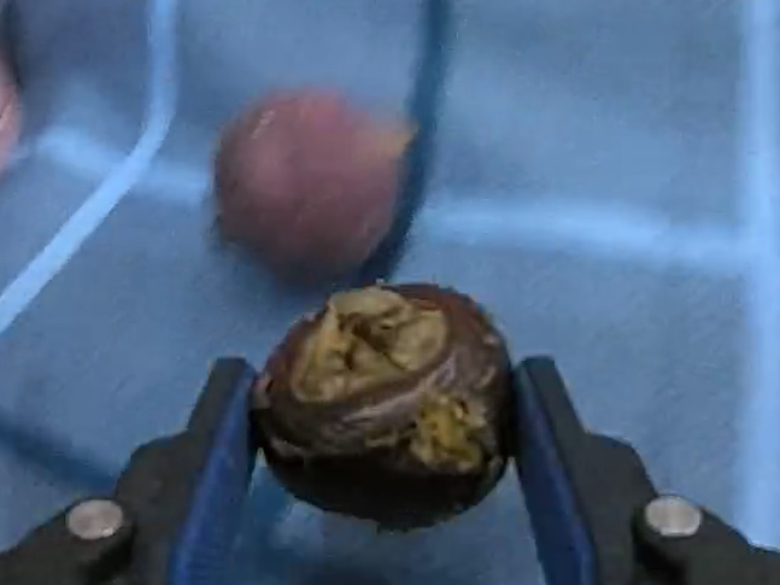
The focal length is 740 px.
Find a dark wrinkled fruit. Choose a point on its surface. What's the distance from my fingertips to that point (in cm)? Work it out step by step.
Where the fingertips would meet: pixel (384, 396), depth ≈ 12.9 cm
Dark wrinkled fruit: pixel (383, 403), depth ≈ 10.1 cm
Ahead = object depth - fingertip depth = 10.1 - 12.9 = -2.8 cm
Right of the fingertips ≈ 0.0 cm
Down from the fingertips ≈ -0.7 cm
Distance = √(ahead² + right² + down²) = √((-2.8)² + 0.0² + (-0.7)²) = 2.9 cm
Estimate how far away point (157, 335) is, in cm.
18.9
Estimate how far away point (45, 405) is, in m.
0.173
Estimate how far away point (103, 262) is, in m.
0.214
